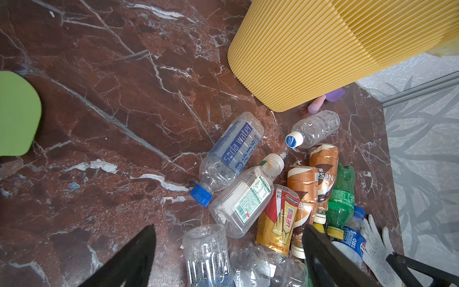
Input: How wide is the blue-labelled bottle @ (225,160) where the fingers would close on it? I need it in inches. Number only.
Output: 2.2
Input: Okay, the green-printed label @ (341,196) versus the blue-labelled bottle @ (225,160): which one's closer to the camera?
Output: blue-labelled bottle
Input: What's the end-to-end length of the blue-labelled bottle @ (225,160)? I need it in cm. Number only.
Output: 15.9
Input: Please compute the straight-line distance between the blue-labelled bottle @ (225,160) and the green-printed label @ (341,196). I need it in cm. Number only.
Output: 29.8
